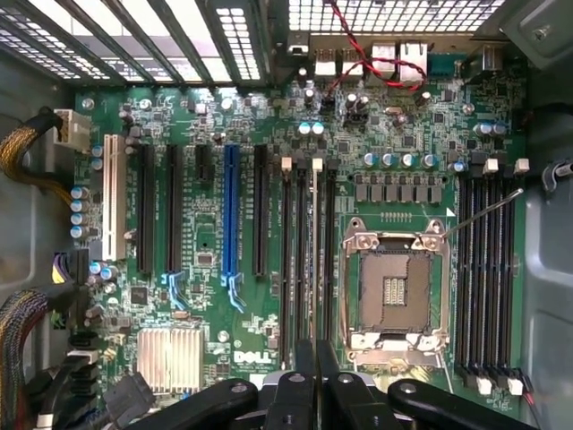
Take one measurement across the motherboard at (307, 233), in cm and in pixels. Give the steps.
True size ≈ 31.7 cm
Edge pixels: (74, 227), (523, 239)
Size in the image = √((523 - 74)² + (239 - 227)²) = 449 px
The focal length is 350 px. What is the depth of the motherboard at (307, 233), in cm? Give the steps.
Depth = focal length × true size / size in the image = 350 × 31.7 / 449 = 24.7 cm
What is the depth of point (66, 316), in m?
0.230
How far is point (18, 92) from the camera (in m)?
0.212
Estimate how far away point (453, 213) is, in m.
0.249
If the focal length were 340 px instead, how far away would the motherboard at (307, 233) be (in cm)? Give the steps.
Depth = focal length × true size / size in the image = 340 × 31.7 / 449 = 24.0 cm
